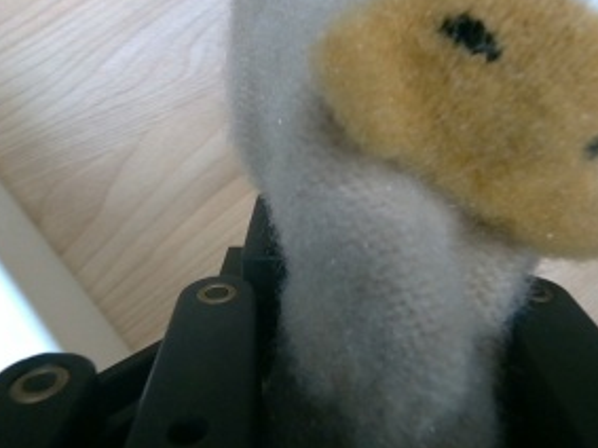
- Camera-to-pixel (315,260) range? No need to be exact. Reply in plain English.
- The picture puts pixel (315,260) at a depth of 71 millimetres.
- In terms of distance to the camera, which is greater: pixel (438,220) or pixel (212,254)? Reply in plain English.
- Checking pixel (438,220) against pixel (212,254), the farther from the camera turns out to be pixel (212,254).
- Looking at this photo, what's the depth of pixel (503,184)? No need to be exact. Reply in plain English.
- Pixel (503,184) lies at roughly 66 millimetres from the camera.
- Length of the straight line joining pixel (503,184) and pixel (315,260)? No need to be exact. Reply in plain English.
- The straight-line distance between pixel (503,184) and pixel (315,260) is 30 millimetres.
- Let me know the depth of pixel (542,434). No need to be exact. Reply in plain English.
- Pixel (542,434) sits 60 millimetres from the camera.
- Checking: how far is pixel (512,201) from my camera right now? No need to be exact. Reply in plain English.
- From the viewpoint of this photo, pixel (512,201) is 66 millimetres away.
- From the camera, how far is pixel (457,282)? No need to be exact. Reply in plain English.
- Pixel (457,282) lies at roughly 68 millimetres from the camera.
- How far would I have to move to get from pixel (457,282) to pixel (542,434) in a straight line? No need to be exact. Reply in plain English.
- Pixel (542,434) lies at a distance from pixel (457,282) of about 23 millimetres.
